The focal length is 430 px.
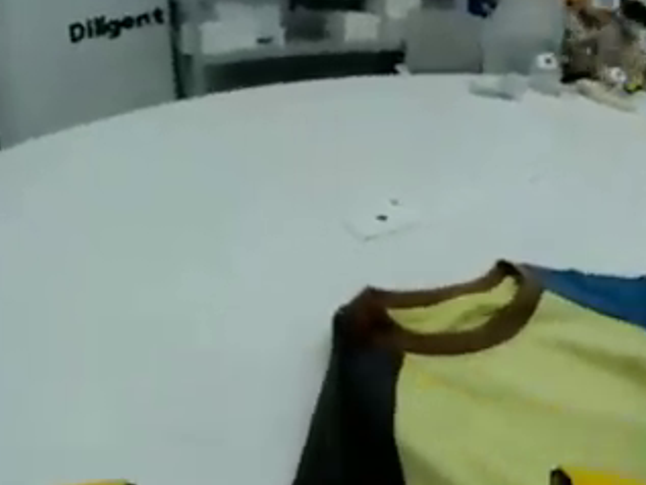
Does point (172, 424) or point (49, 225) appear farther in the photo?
point (49, 225)

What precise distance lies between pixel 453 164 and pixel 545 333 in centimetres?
29.7

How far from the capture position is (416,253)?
1.106ft

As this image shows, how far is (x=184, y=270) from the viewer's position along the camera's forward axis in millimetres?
319

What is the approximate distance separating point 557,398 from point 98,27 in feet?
8.276

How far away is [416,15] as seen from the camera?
214.1cm

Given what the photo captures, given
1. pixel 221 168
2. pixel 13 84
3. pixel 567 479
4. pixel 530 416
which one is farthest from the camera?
pixel 13 84

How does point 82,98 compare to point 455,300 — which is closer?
point 455,300

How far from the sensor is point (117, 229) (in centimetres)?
37.6

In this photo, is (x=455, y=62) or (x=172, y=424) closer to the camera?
(x=172, y=424)

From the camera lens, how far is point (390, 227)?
0.371 metres

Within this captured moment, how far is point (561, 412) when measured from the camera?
0.649 ft

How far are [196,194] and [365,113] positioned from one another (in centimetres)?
36.3

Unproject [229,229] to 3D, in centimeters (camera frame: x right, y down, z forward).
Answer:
(-8.1, -1.2, 37.1)

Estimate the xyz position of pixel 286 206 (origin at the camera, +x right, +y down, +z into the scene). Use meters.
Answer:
(-0.034, -0.034, 0.404)

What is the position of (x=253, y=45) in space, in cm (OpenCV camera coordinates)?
(-32.7, -92.9, 187.7)

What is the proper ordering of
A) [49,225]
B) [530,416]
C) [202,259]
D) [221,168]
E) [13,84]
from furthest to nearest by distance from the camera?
[13,84] → [221,168] → [49,225] → [202,259] → [530,416]

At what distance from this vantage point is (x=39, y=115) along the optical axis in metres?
1.927

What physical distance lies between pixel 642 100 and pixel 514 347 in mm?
1590

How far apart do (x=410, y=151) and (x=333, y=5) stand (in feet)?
8.072

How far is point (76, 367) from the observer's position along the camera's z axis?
9.14 inches

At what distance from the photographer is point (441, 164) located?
0.500 meters

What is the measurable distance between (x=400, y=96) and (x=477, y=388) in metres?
0.688
